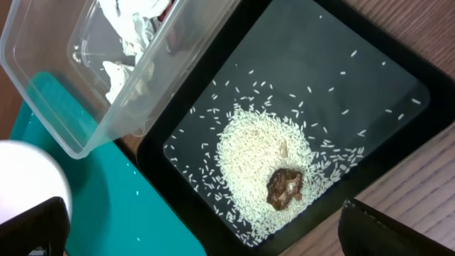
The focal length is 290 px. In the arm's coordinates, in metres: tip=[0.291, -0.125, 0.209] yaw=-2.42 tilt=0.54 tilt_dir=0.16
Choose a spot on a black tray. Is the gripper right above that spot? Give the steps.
Black tray: pixel (437, 89)
Spot straight below the gripper: (301, 116)
Offset right in the image ≈ 0.106 m
Offset up in the image ≈ 0.031 m
Image right, in the arm's axes = (cos(yaw), sin(yaw)) = (cos(-2.42), sin(-2.42)) = (-0.751, -0.661)
Image up, in the arm's axes = (-sin(yaw), cos(yaw)) = (0.661, -0.751)
Move = offset right × image right + offset up × image up = 0.106 × (-0.751, -0.661) + 0.031 × (0.661, -0.751) = (-0.059, -0.093) m
Target = tip + move = (0.291, -0.125) + (-0.059, -0.093) = (0.232, -0.218) m
Distance to move = √((-0.059)² + (-0.093)²) = 0.110 m
Lined up (within 0.02 m)? 0.110 ≥ 0.02, so no
